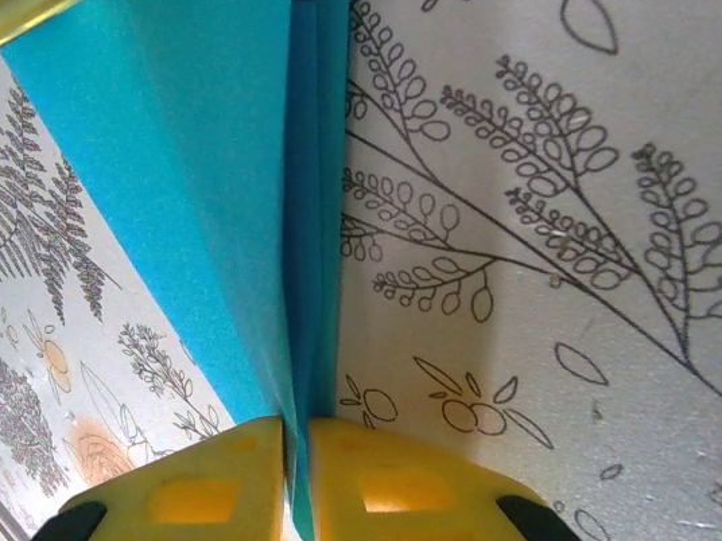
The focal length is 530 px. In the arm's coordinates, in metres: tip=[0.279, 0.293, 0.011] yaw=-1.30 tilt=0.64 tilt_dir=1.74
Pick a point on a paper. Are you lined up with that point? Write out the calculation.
Paper: pixel (531, 181)
Spot straight below the gripper: (306, 436)
Offset right in the image ≈ 0.031 m
Offset up in the image ≈ 0.053 m
Image right, in the arm's axes = (cos(yaw), sin(yaw)) = (cos(-1.30), sin(-1.30)) = (0.267, -0.964)
Image up, in the arm's axes = (-sin(yaw), cos(yaw)) = (0.964, 0.267)
Move = offset right × image right + offset up × image up = 0.031 × (0.267, -0.964) + 0.053 × (0.964, 0.267) = (0.059, -0.016) m
Goal = tip + move = (0.279, 0.293) + (0.059, -0.016) = (0.338, 0.277) m
Distance to move = √(0.059² + (-0.016)²) = 0.061 m
Lined up (within 0.02 m)? 0.061 ≥ 0.02, so no
